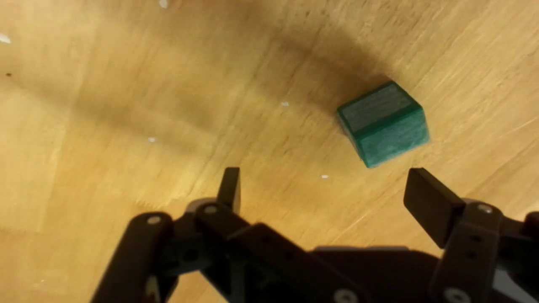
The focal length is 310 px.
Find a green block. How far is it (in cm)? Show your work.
Position in the image: (382, 119)
Opposite edges: (351, 140), (420, 106)
Apparent size = sqrt((420 - 351)^2 + (140 - 106)^2) = 77 px
Actual size: about 4.1 cm
Distance from the camera = focal length * actual size / apparent size = 310 * 4.1 / 77 = 16.5 cm
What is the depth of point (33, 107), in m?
0.178
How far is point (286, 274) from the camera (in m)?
0.076
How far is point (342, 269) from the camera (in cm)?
8.7
